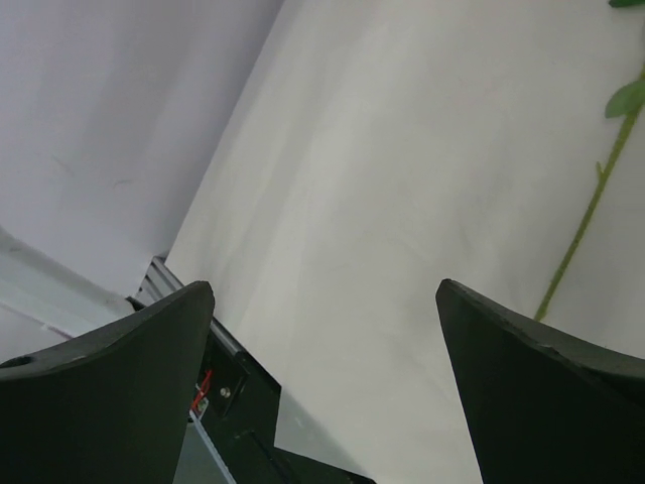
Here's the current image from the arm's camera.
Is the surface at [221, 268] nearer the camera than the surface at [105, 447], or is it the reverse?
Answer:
The surface at [105, 447] is in front.
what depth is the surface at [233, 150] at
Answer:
It's about 717 millimeters away.
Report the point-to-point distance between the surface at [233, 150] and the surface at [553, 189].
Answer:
Looks like 545 millimeters.
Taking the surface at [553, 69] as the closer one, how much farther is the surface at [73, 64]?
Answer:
By about 257 millimeters.
